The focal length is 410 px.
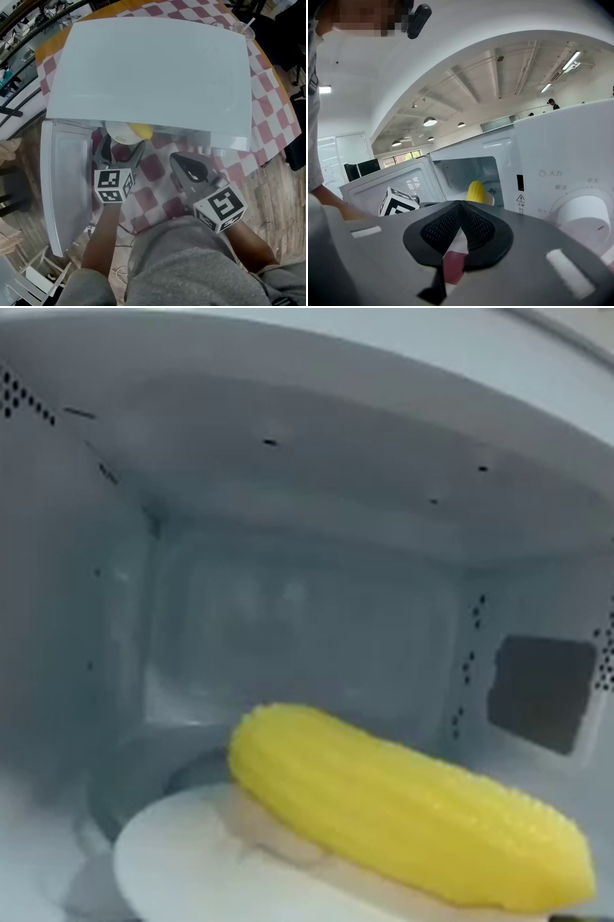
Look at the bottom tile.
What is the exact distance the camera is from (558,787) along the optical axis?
0.200 metres

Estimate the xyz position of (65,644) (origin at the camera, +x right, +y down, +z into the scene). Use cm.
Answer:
(-13.1, 1.1, 20.9)

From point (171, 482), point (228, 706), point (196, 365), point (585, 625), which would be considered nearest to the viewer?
point (196, 365)

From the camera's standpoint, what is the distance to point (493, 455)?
0.525ft

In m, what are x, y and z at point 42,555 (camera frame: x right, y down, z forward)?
(-0.116, -0.031, 0.170)

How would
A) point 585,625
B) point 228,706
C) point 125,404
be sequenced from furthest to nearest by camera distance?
point 228,706 > point 585,625 > point 125,404

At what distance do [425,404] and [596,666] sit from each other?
16.9 cm

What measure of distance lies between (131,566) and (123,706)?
4.23 inches

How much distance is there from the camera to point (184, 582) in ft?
1.169

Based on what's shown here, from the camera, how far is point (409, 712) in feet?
1.243

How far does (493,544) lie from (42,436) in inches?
10.92

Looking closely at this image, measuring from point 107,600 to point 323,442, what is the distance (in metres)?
0.181

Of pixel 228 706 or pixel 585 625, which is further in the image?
pixel 228 706

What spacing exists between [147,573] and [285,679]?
14.9 cm

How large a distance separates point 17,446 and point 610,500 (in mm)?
239

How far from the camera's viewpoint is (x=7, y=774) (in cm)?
13.2

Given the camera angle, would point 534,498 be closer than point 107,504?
Yes

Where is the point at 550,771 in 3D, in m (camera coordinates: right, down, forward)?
(0.151, 0.091, 0.212)

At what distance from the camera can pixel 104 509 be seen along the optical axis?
9.40 inches

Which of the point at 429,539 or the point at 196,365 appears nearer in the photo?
the point at 196,365

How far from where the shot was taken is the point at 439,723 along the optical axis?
0.380 m

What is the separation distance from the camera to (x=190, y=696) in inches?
13.86

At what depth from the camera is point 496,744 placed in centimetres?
27.9
